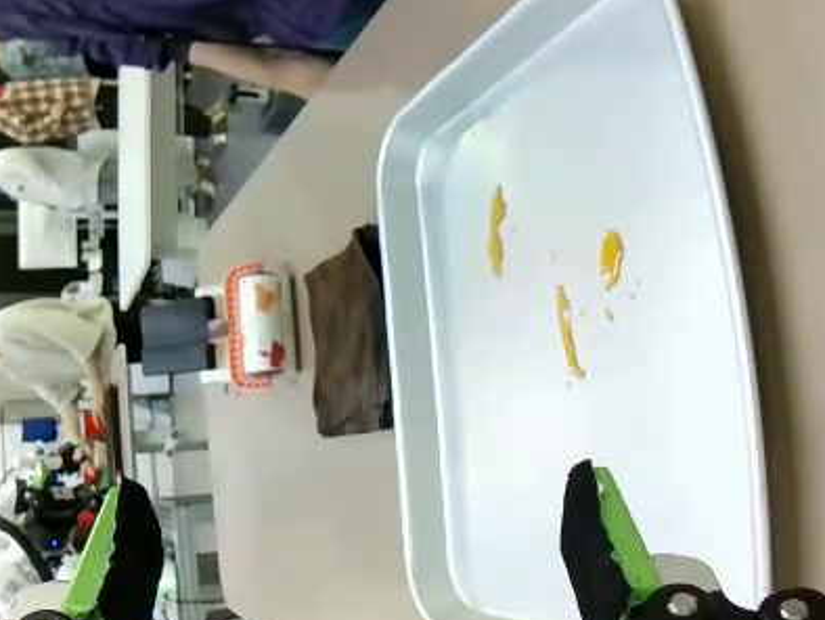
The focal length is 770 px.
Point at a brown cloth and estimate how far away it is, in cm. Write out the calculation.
Position in the image: (354, 396)
Opposite edges: (340, 254), (355, 432)
Span in pixels = √((355 − 340)² + (432 − 254)²) = 179 px
True span ≈ 15.4 cm
Distance = focal length × true span ÷ span in pixels = 770 × 15.4 ÷ 179 = 66.2 cm
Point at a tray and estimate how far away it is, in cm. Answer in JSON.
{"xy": [572, 112], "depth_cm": 39.5}
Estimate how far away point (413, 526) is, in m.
0.502
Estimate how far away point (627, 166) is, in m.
0.355
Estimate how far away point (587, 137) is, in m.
0.383
